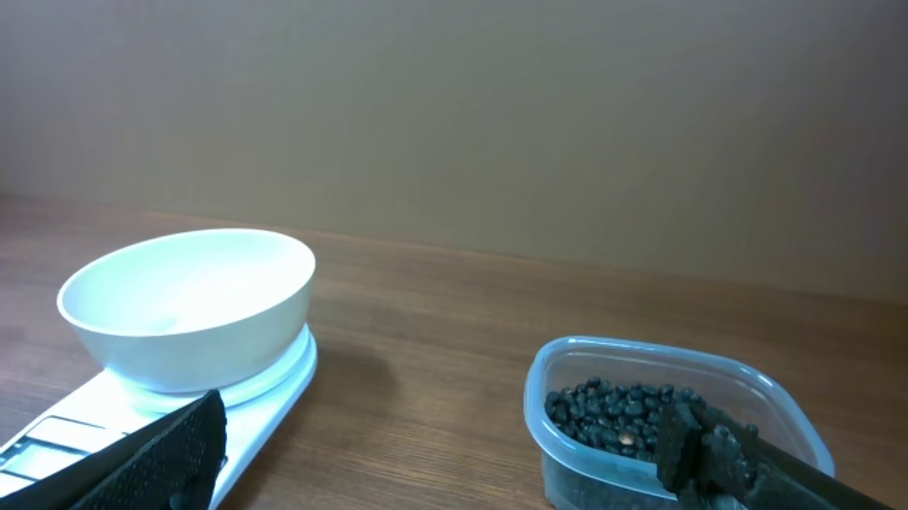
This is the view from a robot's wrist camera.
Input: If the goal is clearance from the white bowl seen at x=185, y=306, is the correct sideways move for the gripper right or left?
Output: right
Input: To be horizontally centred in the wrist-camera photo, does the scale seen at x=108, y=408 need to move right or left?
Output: right
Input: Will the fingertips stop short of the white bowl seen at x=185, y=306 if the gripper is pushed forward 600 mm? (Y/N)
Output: N
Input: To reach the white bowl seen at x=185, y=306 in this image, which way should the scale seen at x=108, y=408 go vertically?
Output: up
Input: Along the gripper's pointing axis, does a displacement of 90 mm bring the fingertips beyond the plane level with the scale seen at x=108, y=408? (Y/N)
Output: N
